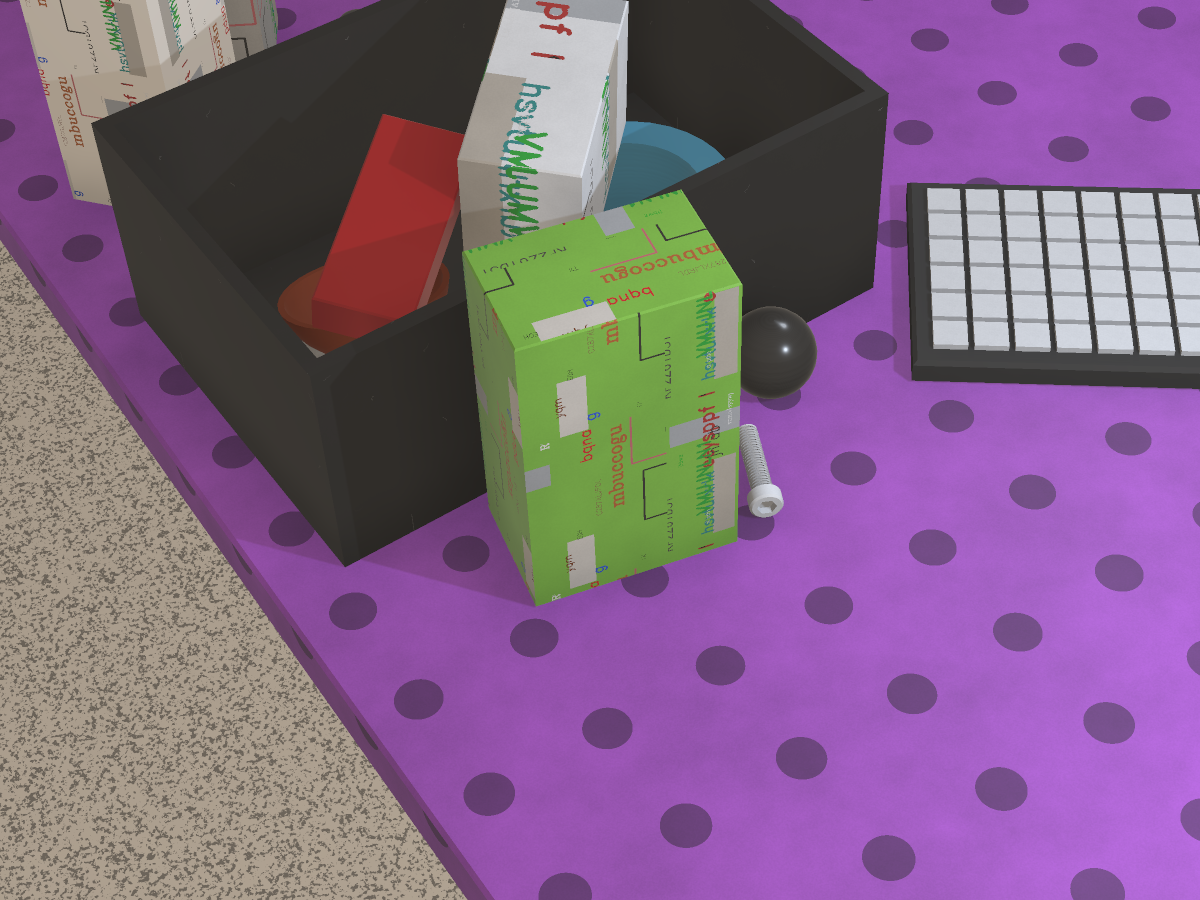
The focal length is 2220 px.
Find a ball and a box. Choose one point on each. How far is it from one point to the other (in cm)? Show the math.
Ball: pixel (775, 352), depth ≈ 100.6 cm
Box: pixel (608, 393), depth ≈ 87.9 cm
Gap across the image ≈ 7.9 cm
Depth gap = 100.6 - 87.9 = 12.7 cm
Distance = √(gap across the image² + depth gap²) = √(7.9² + 12.7²) = 15.0 cm
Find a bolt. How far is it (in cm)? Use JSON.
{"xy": [758, 475], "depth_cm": 98.9}
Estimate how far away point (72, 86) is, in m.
1.09
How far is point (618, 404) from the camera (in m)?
0.89
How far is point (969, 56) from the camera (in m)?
1.21
